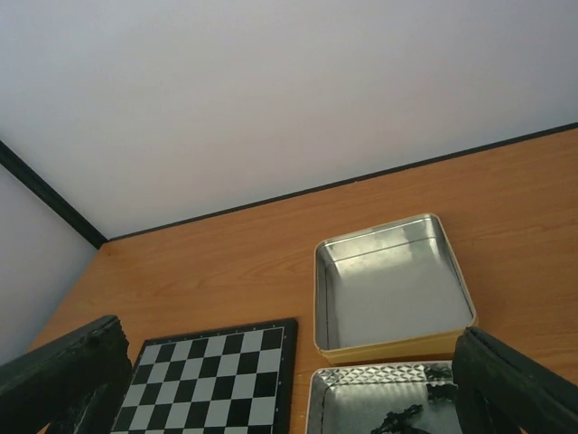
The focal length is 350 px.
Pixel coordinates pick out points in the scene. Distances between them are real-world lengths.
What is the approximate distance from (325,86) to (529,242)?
0.397 meters

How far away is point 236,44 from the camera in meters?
0.592

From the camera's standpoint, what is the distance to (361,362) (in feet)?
1.348

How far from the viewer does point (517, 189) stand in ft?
1.710

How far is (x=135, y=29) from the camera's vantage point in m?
0.599

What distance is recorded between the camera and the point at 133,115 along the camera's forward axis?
72.2 centimetres

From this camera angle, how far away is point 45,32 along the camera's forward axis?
626 mm

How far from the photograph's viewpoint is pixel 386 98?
0.618m

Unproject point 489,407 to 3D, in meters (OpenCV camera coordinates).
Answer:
(0.046, 0.044, 0.079)

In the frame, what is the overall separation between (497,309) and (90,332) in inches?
17.67

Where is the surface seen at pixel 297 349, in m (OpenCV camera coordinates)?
(0.012, 0.184, 0.484)

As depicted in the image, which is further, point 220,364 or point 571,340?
point 220,364

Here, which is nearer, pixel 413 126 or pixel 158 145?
pixel 413 126

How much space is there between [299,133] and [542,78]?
411 mm

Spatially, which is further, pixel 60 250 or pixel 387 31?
pixel 60 250

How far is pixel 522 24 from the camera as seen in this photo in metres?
0.510

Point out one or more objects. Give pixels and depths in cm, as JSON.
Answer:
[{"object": "board", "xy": [217, 371], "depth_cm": 49.3}]

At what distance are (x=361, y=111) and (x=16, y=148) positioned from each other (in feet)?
2.667
